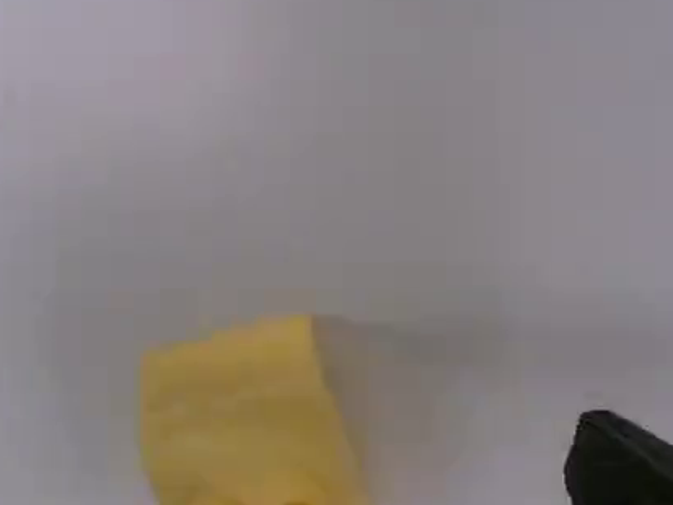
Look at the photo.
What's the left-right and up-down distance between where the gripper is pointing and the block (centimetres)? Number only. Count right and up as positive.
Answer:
-0.3, -0.9
